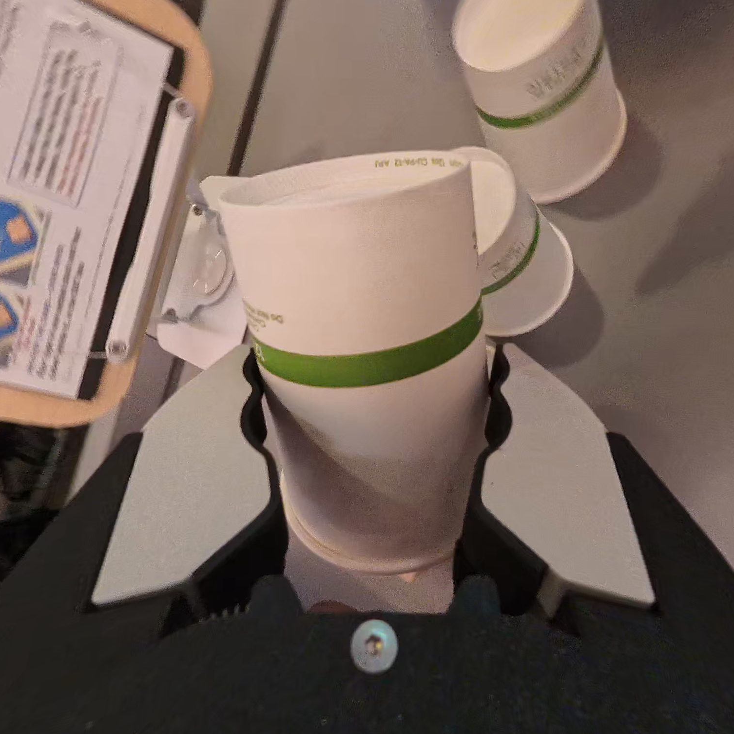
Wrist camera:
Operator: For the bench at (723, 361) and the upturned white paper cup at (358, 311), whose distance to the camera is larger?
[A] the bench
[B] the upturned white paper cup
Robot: A
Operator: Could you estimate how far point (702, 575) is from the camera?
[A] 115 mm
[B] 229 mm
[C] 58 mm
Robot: C
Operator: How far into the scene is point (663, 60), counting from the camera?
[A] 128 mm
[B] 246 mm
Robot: B
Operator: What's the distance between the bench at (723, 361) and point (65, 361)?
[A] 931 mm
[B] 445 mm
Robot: B
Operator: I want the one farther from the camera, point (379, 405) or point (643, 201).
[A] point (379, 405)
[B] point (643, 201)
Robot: B
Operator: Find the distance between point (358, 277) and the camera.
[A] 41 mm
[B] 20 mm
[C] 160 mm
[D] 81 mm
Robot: D
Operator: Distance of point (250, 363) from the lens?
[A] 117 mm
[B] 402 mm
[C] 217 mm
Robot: A
